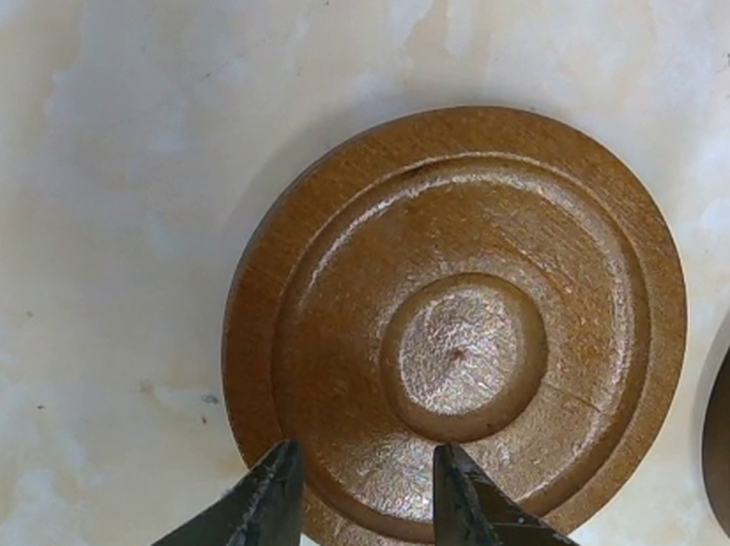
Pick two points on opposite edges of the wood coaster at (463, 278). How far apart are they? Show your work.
Real size ≈ 10.8 cm
Opposite edges: (229, 405), (679, 263)
Apparent size = √((679 - 229)² + (405 - 263)²) = 472 px
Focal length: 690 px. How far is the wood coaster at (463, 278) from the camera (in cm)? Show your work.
Distance from the camera = focal length × real size / apparent size = 690 × 10.8 / 472 = 15.8 cm
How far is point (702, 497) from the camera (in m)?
0.195
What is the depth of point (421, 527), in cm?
16.9
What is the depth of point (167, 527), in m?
0.164
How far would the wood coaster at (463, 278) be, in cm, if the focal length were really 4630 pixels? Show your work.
Distance from the camera = focal length × real size / apparent size = 4630 × 10.8 / 472 = 105.9 cm
